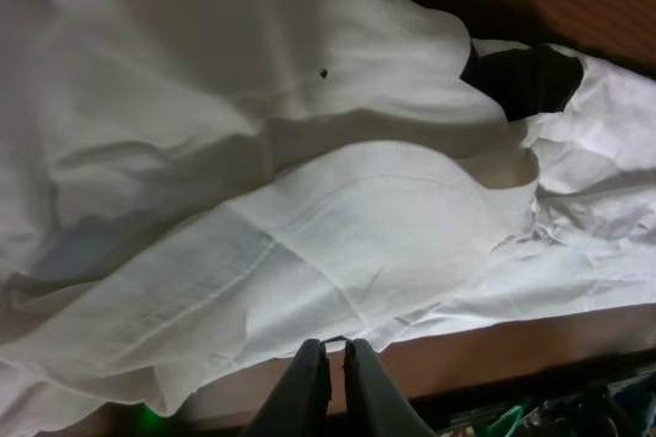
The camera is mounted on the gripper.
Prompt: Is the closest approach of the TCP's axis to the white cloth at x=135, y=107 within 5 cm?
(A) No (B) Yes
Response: A

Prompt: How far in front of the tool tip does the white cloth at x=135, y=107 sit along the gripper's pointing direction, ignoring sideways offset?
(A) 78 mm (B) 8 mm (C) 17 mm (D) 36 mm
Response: D

